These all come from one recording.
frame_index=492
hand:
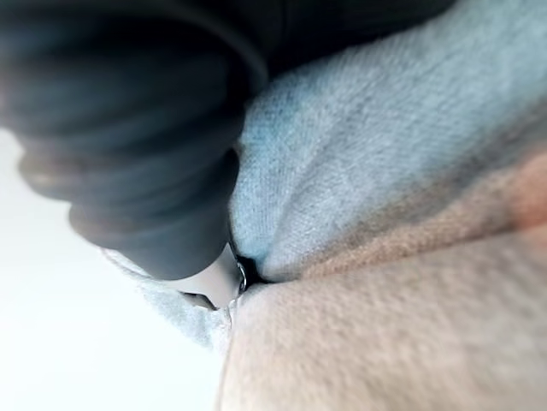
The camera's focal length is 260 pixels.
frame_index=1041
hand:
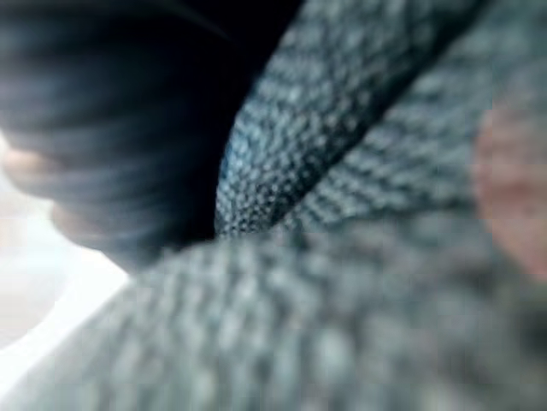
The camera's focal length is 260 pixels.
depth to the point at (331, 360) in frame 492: 7.2 centimetres
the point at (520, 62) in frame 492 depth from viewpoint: 5.3 centimetres
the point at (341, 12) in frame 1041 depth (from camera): 3.8 centimetres
